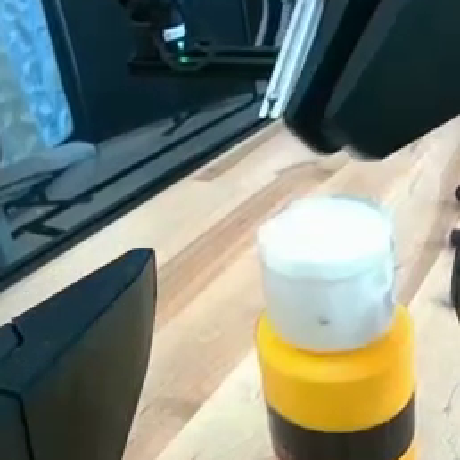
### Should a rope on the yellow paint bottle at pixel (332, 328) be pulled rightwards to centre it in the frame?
No.

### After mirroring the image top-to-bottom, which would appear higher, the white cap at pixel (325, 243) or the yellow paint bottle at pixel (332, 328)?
The yellow paint bottle.

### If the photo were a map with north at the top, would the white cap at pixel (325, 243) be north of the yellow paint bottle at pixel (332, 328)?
Yes.

